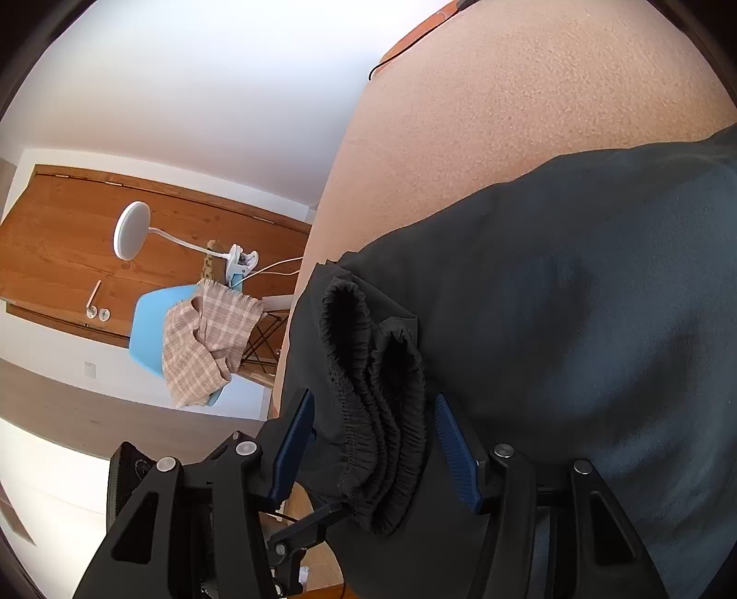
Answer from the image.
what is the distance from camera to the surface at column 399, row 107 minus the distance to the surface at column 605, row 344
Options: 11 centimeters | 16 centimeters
16 centimeters
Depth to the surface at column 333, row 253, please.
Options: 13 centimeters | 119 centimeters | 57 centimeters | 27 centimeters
27 centimeters
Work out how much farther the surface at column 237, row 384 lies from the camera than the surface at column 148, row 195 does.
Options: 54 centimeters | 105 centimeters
54 centimeters
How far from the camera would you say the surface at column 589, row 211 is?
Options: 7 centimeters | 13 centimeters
7 centimeters
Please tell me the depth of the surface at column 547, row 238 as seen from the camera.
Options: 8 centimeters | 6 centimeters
8 centimeters
